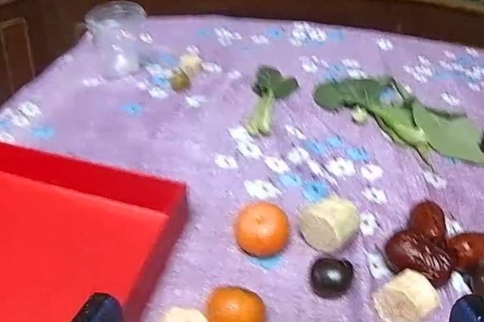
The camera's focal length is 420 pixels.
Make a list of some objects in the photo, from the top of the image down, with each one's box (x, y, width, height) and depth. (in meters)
1. clear plastic jar: [84, 1, 62, 78]; 0.454 m
2. green leafy vegetable: [244, 66, 55, 71]; 0.477 m
3. dried red date: [408, 200, 38, 46]; 0.289 m
4. dried red date: [385, 230, 68, 56]; 0.260 m
5. dark purple round fruit: [309, 257, 45, 41]; 0.247 m

